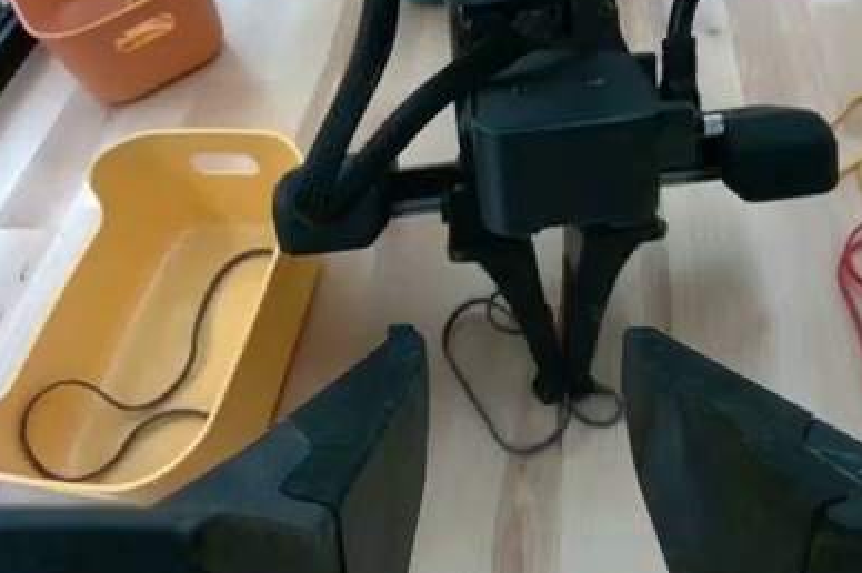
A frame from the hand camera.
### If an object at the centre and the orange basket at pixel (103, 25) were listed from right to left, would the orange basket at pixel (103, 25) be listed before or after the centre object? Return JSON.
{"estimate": "after"}

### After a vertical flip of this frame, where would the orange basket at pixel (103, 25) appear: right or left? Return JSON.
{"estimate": "left"}

